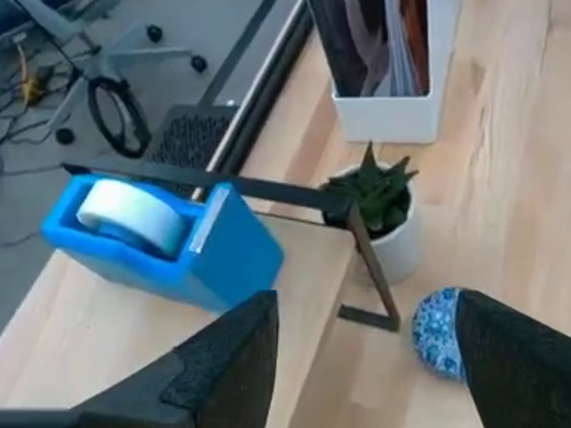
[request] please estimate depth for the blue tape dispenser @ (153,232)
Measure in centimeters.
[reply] 24.3 cm.
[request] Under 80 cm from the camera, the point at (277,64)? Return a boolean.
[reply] True
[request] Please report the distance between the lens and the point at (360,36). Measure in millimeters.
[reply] 404 mm.
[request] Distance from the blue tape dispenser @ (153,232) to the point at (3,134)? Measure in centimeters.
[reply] 238.2 cm.
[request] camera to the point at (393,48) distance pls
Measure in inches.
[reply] 16.1 in.
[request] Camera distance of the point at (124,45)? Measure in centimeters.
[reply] 220.6 cm.
